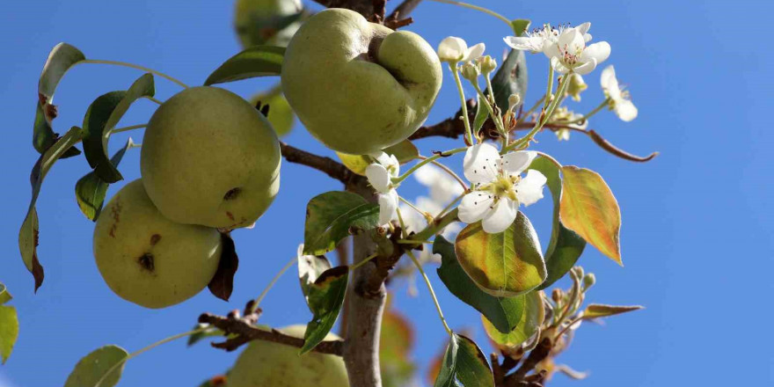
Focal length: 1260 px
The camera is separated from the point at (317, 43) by 18.2 inches.
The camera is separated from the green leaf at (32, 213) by 18.9 inches.
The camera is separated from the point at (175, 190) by 18.9 inches.
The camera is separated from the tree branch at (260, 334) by 23.0 inches.
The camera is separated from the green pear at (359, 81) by 17.9 inches.
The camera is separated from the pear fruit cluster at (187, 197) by 19.0 inches.
